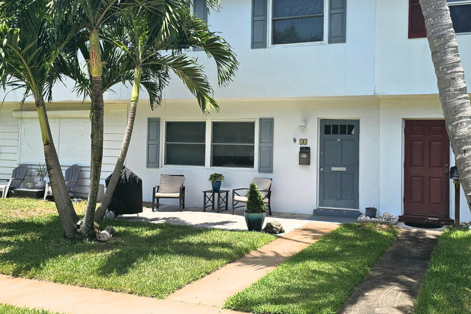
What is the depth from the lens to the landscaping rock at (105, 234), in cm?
769.9
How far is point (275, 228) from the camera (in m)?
8.734
